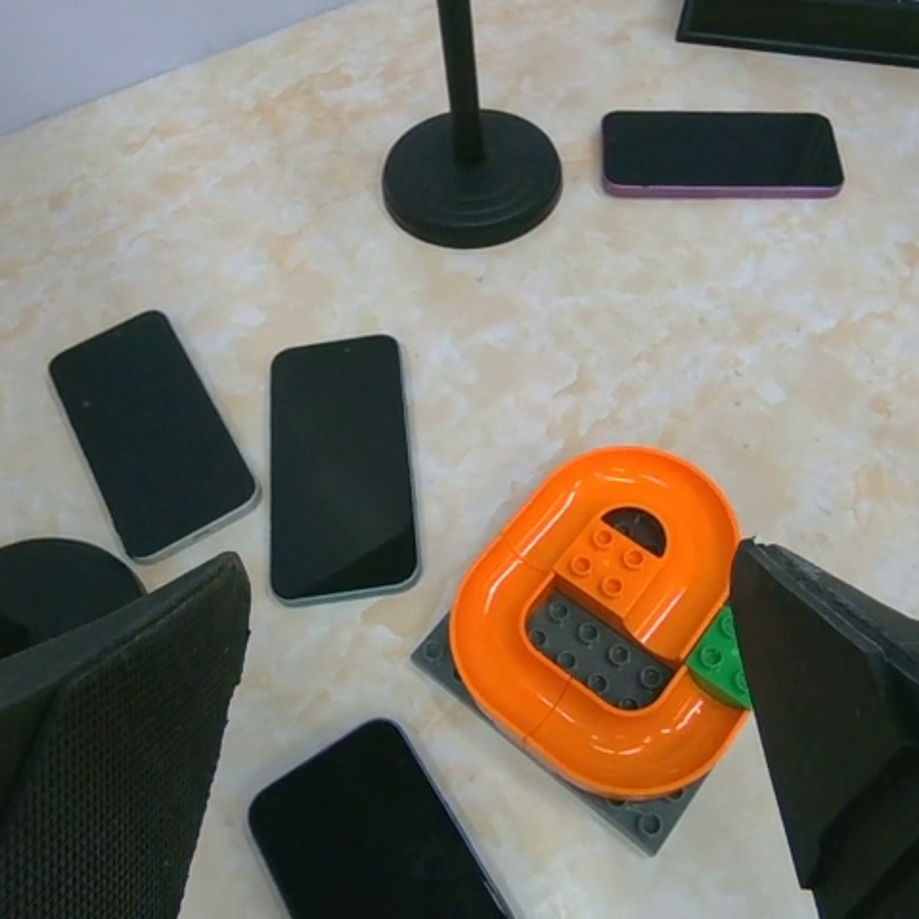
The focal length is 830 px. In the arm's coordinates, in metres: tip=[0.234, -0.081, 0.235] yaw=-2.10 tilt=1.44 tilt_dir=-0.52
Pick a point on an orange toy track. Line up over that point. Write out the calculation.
Orange toy track: pixel (630, 755)
Where the gripper would land: (541, 801)
Error right in the image ≈ 0.036 m
Error up in the image ≈ 0.012 m
Image right, in the arm's axes = (cos(yaw), sin(yaw)) = (cos(-2.10), sin(-2.10)) = (-0.505, -0.863)
Image up, in the arm's axes = (-sin(yaw), cos(yaw)) = (0.863, -0.505)
Move = error right × image right + error up × image up = 0.036 × (-0.505, -0.863) + 0.012 × (0.863, -0.505) = (-0.008, -0.037) m
New position = tip + move = (0.234, -0.081) + (-0.008, -0.037) = (0.226, -0.118) m
Length of the move = √((-0.008)² + (-0.037)²) = 0.038 m
Lined up to begin with (within 0.02 m)? 0.038 ≥ 0.02, so no
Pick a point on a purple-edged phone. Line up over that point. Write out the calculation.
Purple-edged phone: pixel (680, 154)
Where the gripper would land: (541, 801)
Error right in the image ≈ 0.098 m
Error up in the image ≈ 0.375 m
Image right, in the arm's axes = (cos(yaw), sin(yaw)) = (cos(-2.10), sin(-2.10)) = (-0.505, -0.863)
Image up, in the arm's axes = (-sin(yaw), cos(yaw)) = (0.863, -0.505)
Move = error right × image right + error up × image up = 0.098 × (-0.505, -0.863) + 0.375 × (0.863, -0.505) = (0.274, -0.274) m
New position = tip + move = (0.234, -0.081) + (0.274, -0.274) = (0.508, -0.355) m
Length of the move = √(0.274² + (-0.274)²) = 0.387 m
Lined up to begin with (within 0.02 m)? 0.387 ≥ 0.02, so no
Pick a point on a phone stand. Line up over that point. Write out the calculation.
Phone stand: pixel (471, 167)
Where the gripper would land: (541, 801)
Error right in the image ≈ -0.031 m
Error up in the image ≈ 0.358 m
Image right, in the arm's axes = (cos(yaw), sin(yaw)) = (cos(-2.10), sin(-2.10)) = (-0.505, -0.863)
Image up, in the arm's axes = (-sin(yaw), cos(yaw)) = (0.863, -0.505)
Move = error right × image right + error up × image up = -0.031 × (-0.505, -0.863) + 0.358 × (0.863, -0.505) = (0.325, -0.154) m
New position = tip + move = (0.234, -0.081) + (0.325, -0.154) = (0.559, -0.235) m
Length of the move = √(0.325² + (-0.154)²) = 0.360 m
Lined up to begin with (within 0.02 m)? 0.360 ≥ 0.02, so no
